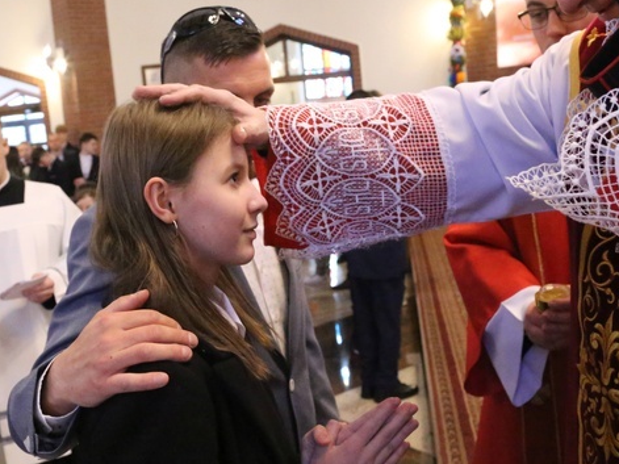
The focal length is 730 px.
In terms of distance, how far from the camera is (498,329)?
1.68 m

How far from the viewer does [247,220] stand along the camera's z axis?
1291 millimetres

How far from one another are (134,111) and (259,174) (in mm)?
256

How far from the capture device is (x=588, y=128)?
78 centimetres

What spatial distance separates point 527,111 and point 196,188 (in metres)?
0.59

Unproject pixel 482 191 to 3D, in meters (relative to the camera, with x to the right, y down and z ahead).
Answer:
(0.29, -0.07, 1.22)

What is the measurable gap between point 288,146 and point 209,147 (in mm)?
165

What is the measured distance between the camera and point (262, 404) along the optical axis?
45.9 inches

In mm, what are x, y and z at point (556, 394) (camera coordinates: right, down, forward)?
(570, 375, 1734)

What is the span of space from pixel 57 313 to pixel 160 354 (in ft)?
1.48

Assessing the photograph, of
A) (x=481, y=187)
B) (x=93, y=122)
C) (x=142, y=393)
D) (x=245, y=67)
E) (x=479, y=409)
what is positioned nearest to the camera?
(x=142, y=393)

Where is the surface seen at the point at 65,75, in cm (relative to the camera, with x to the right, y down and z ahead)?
(-388, -248, 1136)

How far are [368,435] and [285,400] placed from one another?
307mm

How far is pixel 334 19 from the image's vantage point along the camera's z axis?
12.4 meters

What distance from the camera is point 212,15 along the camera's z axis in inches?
71.3

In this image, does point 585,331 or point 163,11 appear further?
point 163,11

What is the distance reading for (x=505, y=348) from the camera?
166 cm

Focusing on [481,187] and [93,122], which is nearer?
[481,187]

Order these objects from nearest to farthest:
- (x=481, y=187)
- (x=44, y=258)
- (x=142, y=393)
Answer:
(x=142, y=393) < (x=481, y=187) < (x=44, y=258)

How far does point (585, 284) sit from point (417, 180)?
1.02 feet

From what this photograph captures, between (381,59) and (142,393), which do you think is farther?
(381,59)

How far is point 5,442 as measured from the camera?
3.07 meters

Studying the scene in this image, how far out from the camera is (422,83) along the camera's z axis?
1242cm
